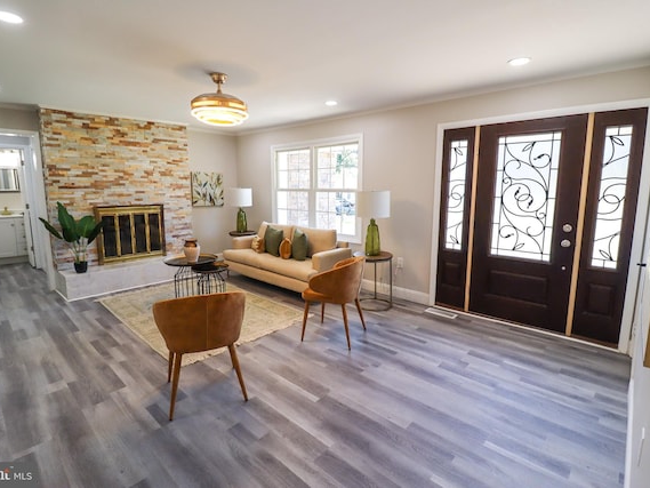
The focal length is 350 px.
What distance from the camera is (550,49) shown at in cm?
260

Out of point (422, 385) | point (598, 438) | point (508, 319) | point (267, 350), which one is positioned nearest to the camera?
point (598, 438)

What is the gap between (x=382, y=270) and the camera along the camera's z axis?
15.6ft

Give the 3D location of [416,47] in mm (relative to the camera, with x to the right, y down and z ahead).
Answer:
(678, -1459, 2570)

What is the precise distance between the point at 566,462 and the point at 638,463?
588 mm

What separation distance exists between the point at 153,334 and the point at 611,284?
435 centimetres

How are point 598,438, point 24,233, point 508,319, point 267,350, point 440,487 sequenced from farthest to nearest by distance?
point 24,233
point 508,319
point 267,350
point 598,438
point 440,487

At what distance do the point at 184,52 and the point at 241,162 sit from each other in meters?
4.16

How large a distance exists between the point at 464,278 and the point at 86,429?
146 inches

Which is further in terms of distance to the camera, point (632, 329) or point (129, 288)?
point (129, 288)

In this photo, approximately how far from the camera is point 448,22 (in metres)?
2.19

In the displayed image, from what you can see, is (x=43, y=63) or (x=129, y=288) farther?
(x=129, y=288)

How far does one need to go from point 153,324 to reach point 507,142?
419cm

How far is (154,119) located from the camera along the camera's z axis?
5.30 m

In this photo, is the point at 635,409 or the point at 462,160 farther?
the point at 462,160

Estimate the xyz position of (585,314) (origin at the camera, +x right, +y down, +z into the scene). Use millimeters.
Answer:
(2469, 671, 3290)

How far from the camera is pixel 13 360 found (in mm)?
2930

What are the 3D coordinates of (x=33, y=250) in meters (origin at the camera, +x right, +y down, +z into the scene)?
(-5.21, 0.12, 6.15)

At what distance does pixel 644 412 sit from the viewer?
58.5 inches

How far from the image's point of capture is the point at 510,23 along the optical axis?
2201mm

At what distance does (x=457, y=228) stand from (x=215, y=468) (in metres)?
3.34

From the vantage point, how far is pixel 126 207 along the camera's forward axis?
516 cm

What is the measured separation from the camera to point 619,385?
102 inches
